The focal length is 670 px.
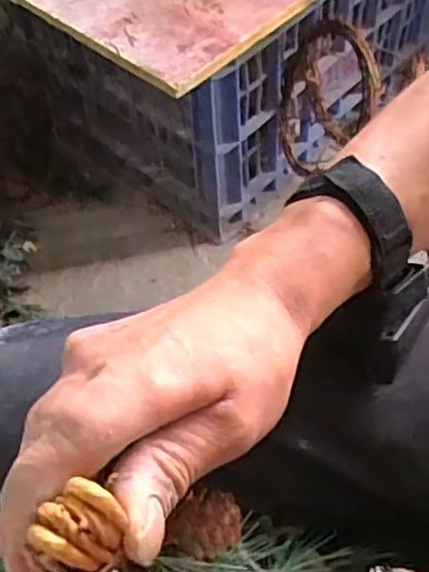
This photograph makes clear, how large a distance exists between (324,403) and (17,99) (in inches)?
35.69

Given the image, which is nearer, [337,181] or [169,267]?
[337,181]

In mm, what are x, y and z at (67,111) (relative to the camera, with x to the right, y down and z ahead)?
(-244, -290, 1116)

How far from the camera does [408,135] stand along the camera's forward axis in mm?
338

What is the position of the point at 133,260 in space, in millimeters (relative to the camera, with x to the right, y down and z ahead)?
(-125, -41, 1041)

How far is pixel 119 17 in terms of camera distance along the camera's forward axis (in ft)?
2.111

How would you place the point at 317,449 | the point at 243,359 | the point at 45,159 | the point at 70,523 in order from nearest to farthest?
the point at 70,523
the point at 243,359
the point at 317,449
the point at 45,159

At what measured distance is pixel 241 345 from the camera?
263mm

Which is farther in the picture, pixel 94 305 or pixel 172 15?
pixel 94 305

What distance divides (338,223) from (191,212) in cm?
78.2

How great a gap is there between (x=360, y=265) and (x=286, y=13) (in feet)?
1.399

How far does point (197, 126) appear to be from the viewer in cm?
88.8

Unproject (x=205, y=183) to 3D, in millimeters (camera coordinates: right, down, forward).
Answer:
(-13, -158, 1025)

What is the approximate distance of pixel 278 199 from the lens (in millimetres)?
1105

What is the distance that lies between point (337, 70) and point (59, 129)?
0.477 m

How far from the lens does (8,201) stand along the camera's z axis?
1.068 metres

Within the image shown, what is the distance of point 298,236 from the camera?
309 millimetres

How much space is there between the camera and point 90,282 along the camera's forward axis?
3.387ft

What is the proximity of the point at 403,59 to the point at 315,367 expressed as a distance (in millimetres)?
1054

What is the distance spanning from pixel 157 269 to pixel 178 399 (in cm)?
81.0

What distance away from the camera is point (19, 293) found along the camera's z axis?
96.0cm

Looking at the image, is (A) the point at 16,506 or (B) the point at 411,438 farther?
(B) the point at 411,438

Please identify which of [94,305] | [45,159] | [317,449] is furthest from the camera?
[45,159]
